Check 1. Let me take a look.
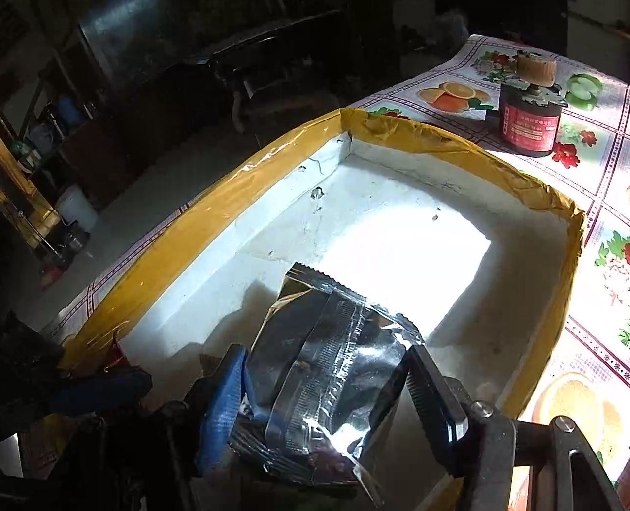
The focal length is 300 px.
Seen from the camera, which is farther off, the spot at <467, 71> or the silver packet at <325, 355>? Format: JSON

{"answer": "spot at <467, 71>"}

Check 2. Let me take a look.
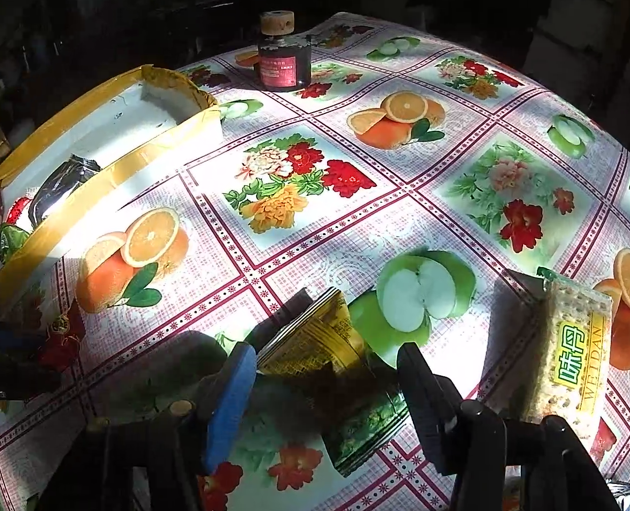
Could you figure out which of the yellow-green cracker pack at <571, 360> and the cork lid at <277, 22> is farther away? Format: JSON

{"answer": "cork lid"}

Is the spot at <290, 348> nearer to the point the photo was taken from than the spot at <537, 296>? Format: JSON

{"answer": true}

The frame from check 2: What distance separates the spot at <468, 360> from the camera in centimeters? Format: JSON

{"answer_cm": 13.2}

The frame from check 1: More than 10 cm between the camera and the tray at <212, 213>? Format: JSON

{"answer": true}

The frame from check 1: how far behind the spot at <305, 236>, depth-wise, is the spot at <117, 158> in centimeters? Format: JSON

{"answer_cm": 192.0}

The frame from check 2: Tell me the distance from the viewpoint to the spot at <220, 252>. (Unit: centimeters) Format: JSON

{"answer_cm": 17.2}

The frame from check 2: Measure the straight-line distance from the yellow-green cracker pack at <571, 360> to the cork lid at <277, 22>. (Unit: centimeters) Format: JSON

{"answer_cm": 35.1}

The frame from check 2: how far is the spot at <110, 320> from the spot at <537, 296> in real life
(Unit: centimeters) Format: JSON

{"answer_cm": 25.6}

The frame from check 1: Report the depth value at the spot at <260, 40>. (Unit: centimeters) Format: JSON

{"answer_cm": 123.5}

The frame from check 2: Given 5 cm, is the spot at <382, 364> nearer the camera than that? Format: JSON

{"answer": false}

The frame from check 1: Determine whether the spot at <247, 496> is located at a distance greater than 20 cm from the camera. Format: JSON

{"answer": false}

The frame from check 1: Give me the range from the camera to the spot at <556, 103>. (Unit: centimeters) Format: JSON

{"answer_cm": 15.8}

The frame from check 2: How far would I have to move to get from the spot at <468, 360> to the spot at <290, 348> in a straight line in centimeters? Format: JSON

{"answer_cm": 8.9}

